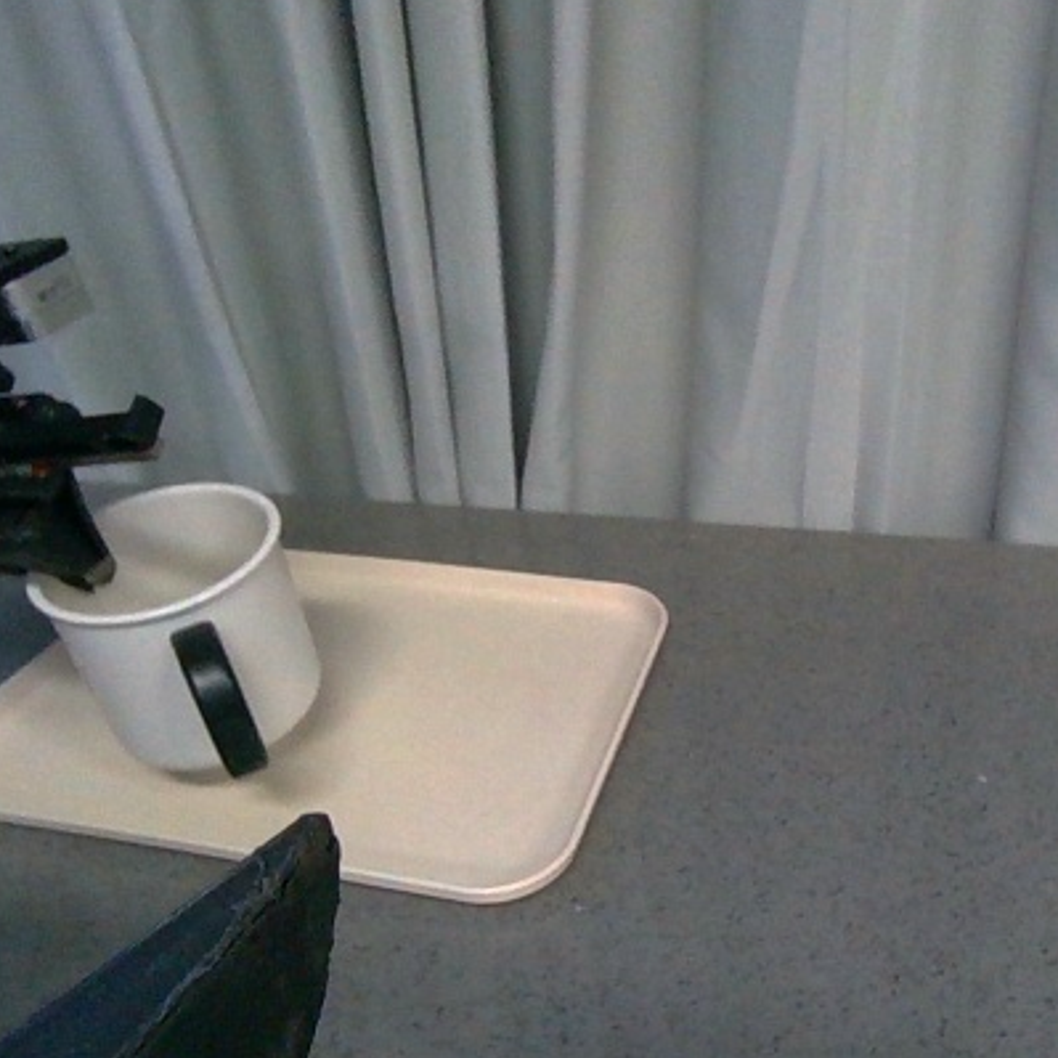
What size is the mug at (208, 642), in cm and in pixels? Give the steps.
Physical size ≈ 12.4 cm
Edge pixels: (120, 502), (273, 744)
Size in the image = sqrt((273 - 120)^2 + (744 - 502)^2) = 286 px
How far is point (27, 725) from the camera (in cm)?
50.8
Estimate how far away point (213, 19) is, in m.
0.575
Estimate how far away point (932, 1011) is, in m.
0.366
